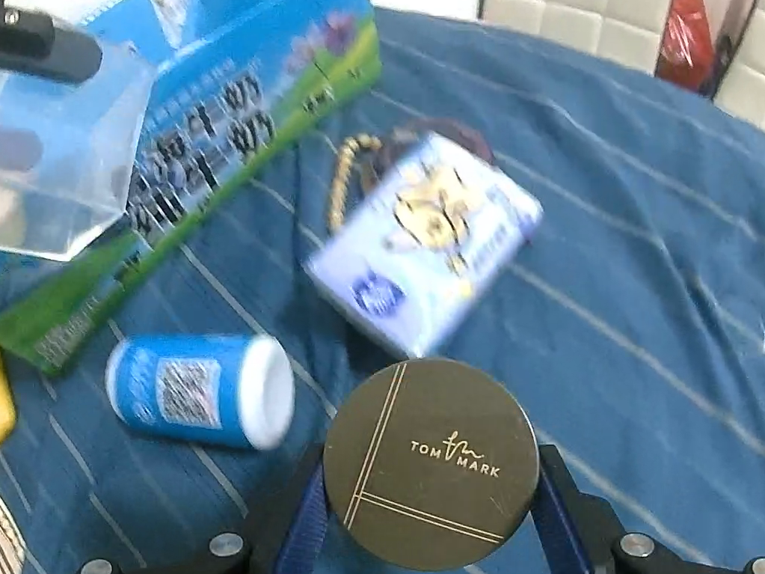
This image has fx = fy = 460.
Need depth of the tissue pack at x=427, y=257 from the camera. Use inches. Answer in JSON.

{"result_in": 7.7}

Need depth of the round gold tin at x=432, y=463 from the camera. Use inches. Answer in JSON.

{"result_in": 4.2}

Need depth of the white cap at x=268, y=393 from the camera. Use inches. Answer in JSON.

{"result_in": 7.2}

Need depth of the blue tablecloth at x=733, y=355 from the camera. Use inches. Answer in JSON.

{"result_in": 8.3}

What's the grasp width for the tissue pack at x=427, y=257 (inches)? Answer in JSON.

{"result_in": 2.7}

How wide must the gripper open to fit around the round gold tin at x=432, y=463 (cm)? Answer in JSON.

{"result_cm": 5.3}

